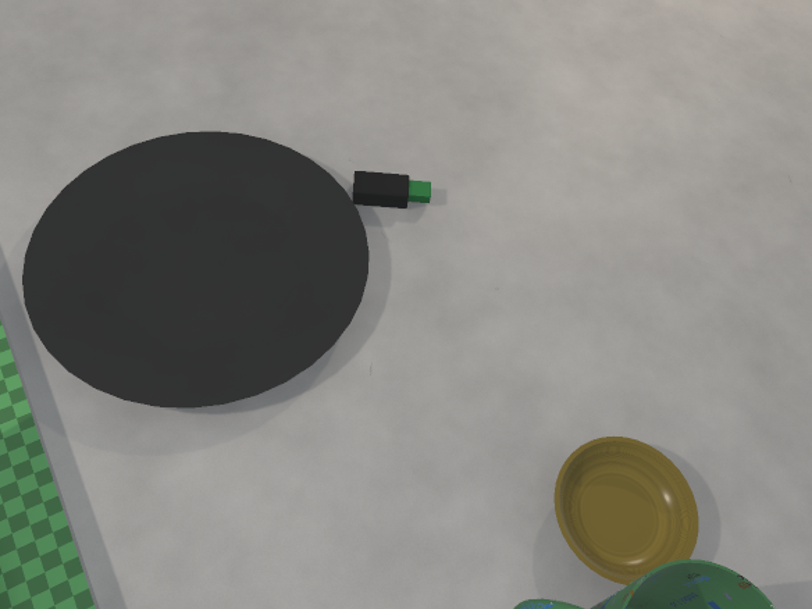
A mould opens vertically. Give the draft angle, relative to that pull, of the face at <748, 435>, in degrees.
90
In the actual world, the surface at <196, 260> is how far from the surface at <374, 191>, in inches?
5
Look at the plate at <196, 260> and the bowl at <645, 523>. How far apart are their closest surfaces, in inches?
6
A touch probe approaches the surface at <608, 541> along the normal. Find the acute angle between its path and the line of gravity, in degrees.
1
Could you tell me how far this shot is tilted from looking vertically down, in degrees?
31
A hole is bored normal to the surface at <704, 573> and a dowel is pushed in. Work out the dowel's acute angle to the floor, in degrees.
1
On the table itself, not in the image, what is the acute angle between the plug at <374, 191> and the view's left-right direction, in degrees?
1
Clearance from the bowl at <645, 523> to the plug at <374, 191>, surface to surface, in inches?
8
